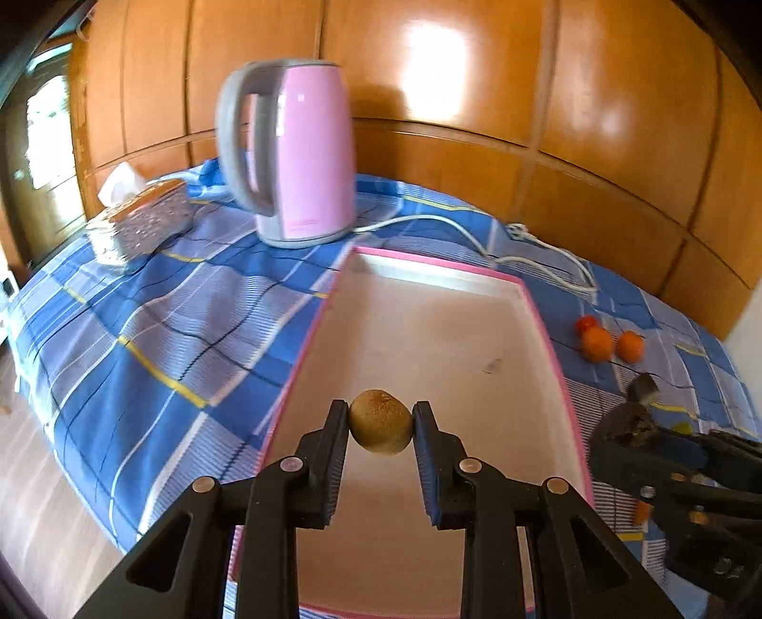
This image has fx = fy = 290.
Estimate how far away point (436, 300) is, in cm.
28.0
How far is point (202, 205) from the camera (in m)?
0.450
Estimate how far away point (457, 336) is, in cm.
24.7
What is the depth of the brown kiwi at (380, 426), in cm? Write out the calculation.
Physical size ≈ 2.6 cm
Edge pixels: (380, 389), (380, 454)
Apparent size = 454 - 389 = 65 px
Depth = focal length · physical size / apparent size = 290 · 2.6 / 65 = 11.6 cm
